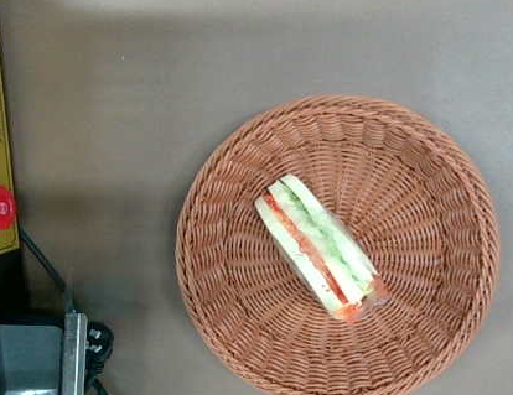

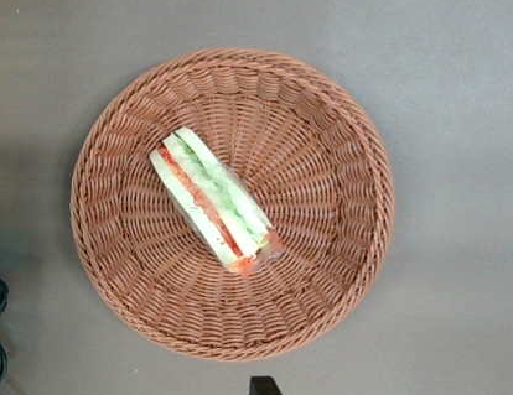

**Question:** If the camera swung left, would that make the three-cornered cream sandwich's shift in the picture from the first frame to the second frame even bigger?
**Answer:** no

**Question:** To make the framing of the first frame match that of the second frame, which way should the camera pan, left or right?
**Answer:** right

